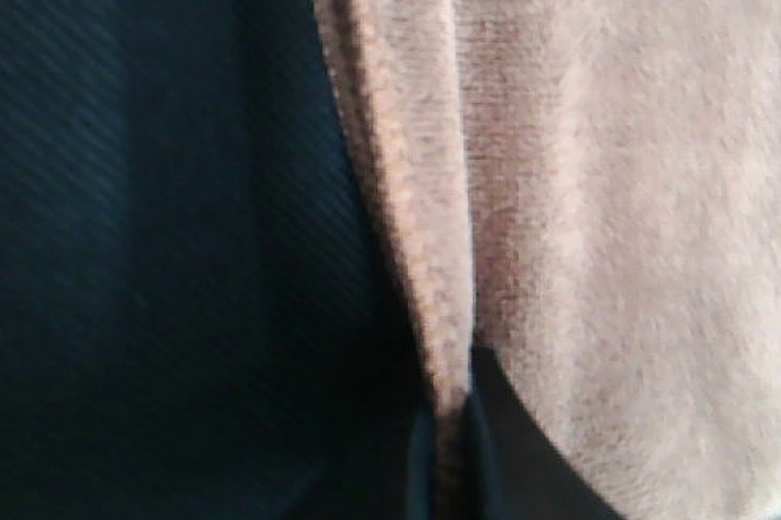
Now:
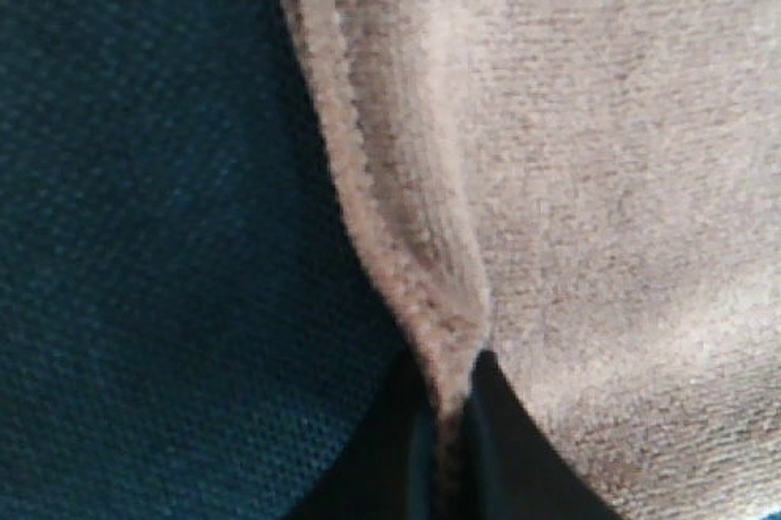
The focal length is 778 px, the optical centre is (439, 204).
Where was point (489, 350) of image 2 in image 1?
moved
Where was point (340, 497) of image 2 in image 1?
on the gripper
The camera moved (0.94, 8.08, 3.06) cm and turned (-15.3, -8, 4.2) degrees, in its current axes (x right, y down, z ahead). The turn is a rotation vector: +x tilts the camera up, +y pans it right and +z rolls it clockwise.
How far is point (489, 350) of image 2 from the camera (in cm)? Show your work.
In image 1: it moved, so can't triangulate
Depth ≈ 11.9 cm
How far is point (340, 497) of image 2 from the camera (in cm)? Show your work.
In image 1: it moves with the camera, so can't triangulate
Depth ≈ 7.8 cm
